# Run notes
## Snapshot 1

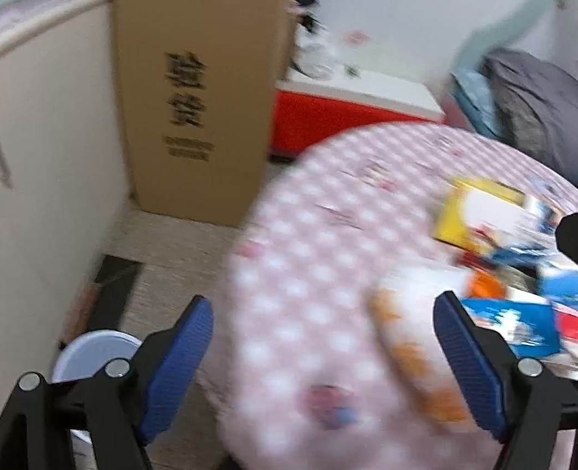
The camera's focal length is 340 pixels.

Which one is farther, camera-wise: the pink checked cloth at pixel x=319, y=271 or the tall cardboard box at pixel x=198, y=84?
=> The tall cardboard box lies farther out.
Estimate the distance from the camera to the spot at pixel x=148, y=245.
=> The spot at pixel x=148, y=245 sits about 42.4 inches away.
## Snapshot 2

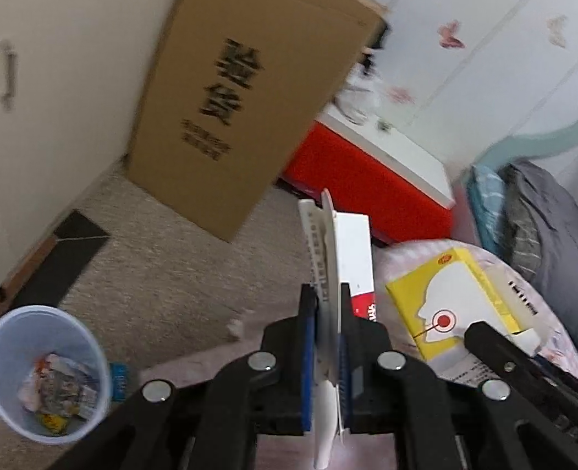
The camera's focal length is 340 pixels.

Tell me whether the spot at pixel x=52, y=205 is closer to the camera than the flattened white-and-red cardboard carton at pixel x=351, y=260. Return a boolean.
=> False
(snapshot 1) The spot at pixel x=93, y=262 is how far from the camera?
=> Depth: 36.1 inches.
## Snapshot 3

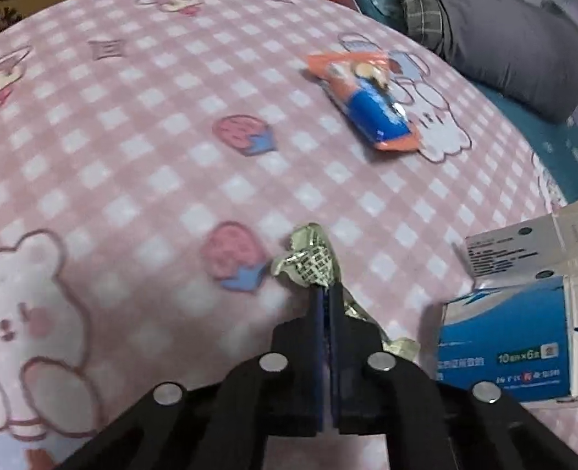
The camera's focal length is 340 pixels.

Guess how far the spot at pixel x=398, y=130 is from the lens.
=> I'd say 6.9 inches.
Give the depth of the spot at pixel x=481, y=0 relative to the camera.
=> Maybe 27.1 inches.
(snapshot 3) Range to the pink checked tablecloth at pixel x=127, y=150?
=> Approximately 5.6 inches.
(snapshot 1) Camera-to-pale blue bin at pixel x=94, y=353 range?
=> I'd say 24.2 inches.
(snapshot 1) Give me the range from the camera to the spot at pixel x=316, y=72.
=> The camera is 47.2 inches from the spot at pixel x=316, y=72.
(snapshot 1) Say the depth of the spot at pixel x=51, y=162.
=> Roughly 24.7 inches from the viewpoint.
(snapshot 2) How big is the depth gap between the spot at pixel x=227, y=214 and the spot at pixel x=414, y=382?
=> by 37.9 inches
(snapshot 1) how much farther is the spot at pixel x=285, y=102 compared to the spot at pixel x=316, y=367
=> It's 39.5 inches deeper.
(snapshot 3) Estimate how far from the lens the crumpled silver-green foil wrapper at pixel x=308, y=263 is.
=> 5.4 inches, roughly.
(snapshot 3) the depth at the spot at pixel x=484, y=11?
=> Its depth is about 27.0 inches.
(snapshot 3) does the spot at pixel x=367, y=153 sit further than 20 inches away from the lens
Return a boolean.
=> False
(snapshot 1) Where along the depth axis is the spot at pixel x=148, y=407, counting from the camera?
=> 2.7 inches or so.
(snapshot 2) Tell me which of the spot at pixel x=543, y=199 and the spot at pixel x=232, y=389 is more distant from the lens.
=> The spot at pixel x=543, y=199 is further away.
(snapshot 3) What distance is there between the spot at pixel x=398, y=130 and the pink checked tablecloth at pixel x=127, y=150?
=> My estimate is 5.6 inches.
